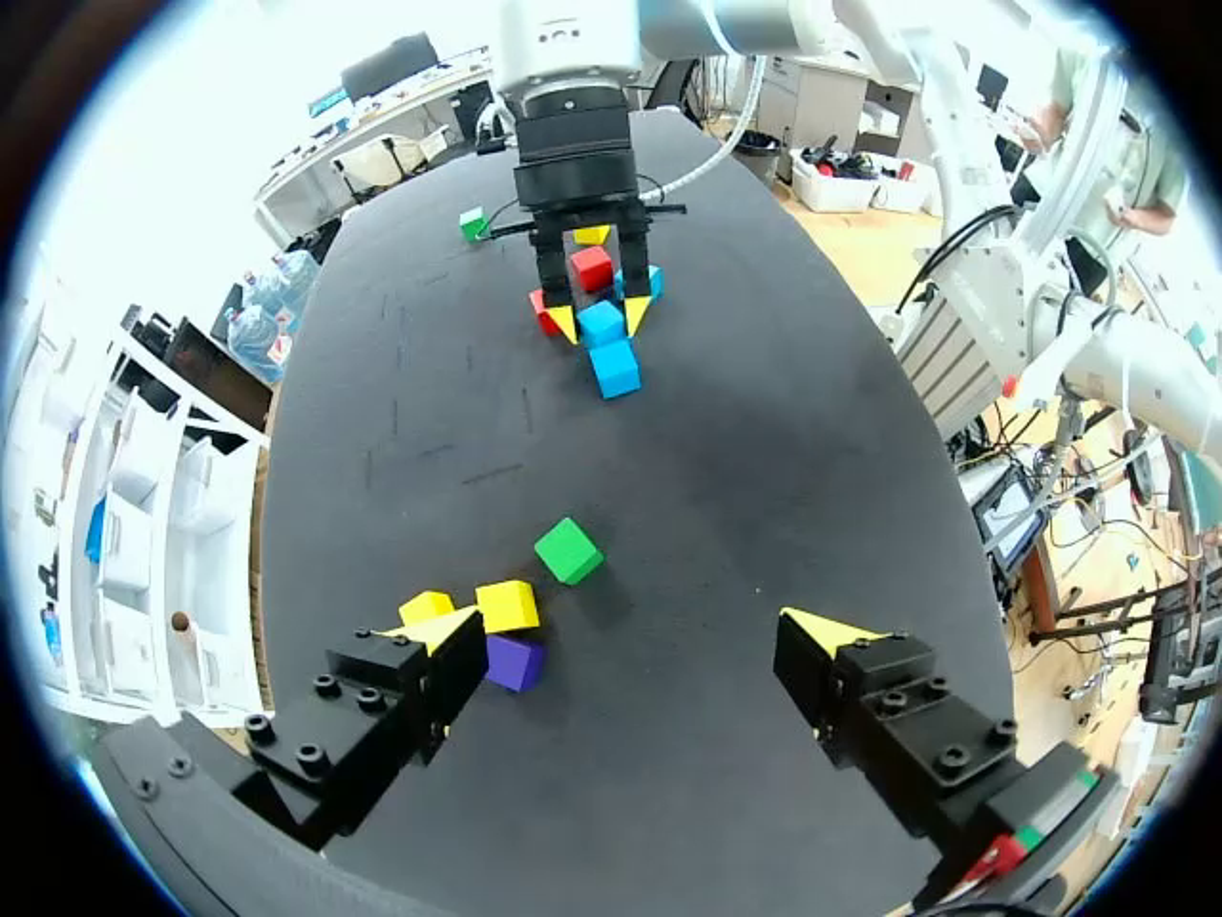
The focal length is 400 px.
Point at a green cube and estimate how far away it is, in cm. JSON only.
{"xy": [566, 549], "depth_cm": 24.7}
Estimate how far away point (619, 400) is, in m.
0.313
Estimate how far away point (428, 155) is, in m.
1.424
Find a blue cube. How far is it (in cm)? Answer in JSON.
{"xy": [617, 371], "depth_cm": 28.9}
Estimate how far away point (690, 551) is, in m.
0.266
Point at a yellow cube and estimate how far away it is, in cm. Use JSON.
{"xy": [506, 602], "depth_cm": 23.8}
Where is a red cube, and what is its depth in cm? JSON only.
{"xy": [592, 262], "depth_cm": 33.4}
